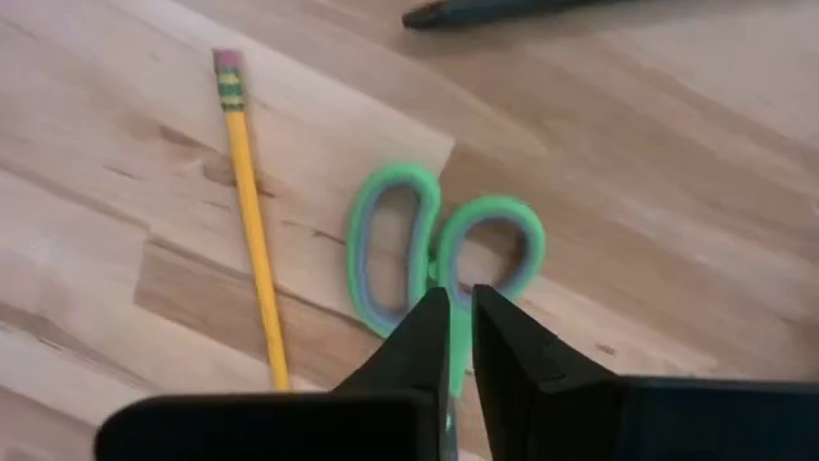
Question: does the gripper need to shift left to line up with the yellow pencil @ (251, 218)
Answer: Yes.

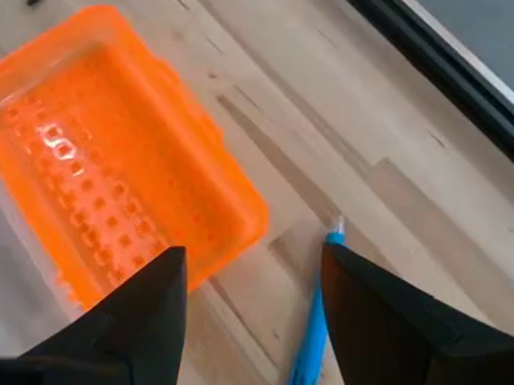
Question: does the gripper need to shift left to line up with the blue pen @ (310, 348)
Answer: No.

